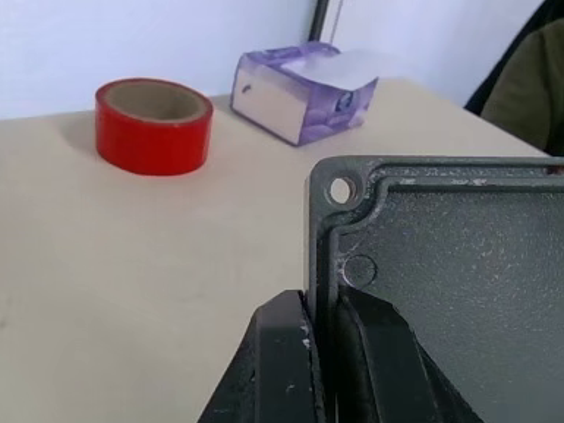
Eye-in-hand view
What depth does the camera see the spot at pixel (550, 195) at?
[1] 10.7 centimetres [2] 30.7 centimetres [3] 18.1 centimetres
1
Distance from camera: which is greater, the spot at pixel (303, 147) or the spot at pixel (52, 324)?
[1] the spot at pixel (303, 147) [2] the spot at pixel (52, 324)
1
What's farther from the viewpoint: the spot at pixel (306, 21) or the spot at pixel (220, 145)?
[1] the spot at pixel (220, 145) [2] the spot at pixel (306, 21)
2
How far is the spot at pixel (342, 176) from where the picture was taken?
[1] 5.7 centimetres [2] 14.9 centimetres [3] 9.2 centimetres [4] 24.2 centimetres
3
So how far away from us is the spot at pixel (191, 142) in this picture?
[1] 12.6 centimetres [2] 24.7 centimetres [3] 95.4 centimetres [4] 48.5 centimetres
4
